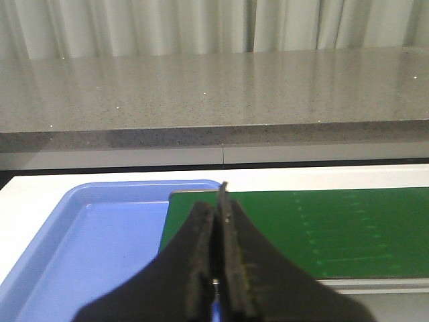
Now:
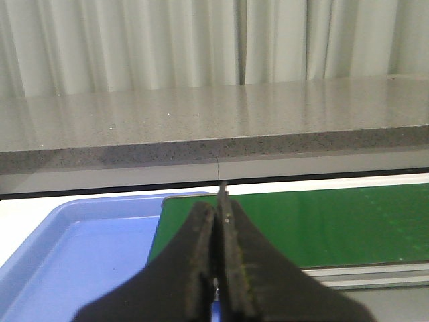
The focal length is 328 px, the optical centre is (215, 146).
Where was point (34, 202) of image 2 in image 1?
[46, 181]
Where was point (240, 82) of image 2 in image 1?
[249, 50]
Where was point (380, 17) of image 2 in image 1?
out of view
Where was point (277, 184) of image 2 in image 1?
[280, 170]
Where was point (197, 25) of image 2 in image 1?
out of view
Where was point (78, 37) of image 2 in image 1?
out of view
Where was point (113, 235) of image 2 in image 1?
[123, 221]
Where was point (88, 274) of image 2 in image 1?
[101, 261]
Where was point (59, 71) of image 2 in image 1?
[62, 34]
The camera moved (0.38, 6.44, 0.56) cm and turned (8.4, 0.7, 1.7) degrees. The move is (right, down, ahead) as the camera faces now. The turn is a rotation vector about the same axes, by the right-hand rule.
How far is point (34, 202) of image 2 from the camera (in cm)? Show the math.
Same point in image 1: (46, 181)
Lens distortion: small
Corrected for the turn = (46, 181) rotated by (-8.4, -0.7, -1.7) degrees = (38, 236)
Shift in y = 236 - 202 = 34 px
Pixels from centre = 236 - 146 = 90 px
Depth = (focal length · move down - pixels from centre · move ahead) / shift = (328 · 6.44 - 90 · 0.56) / 34 = (2112.32 - 50.4) / 34 = 2061.92 / 34 = 60.6 cm
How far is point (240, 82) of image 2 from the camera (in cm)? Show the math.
Same point in image 1: (249, 50)
Lens distortion: small
Corrected for the turn = (249, 50) rotated by (-8.4, -0.7, -1.7) degrees = (242, 100)
Shift in y = 100 - 82 = 18 px
Pixels from centre = 100 - 146 = -46 px
Depth = (focal length · move down - pixels from centre · move ahead) / shift = (328 · 6.44 - (-46) · 0.56) / 18 = (2112.32 - (-25.76)) / 18 = 2138.08 / 18 = 118.8 cm
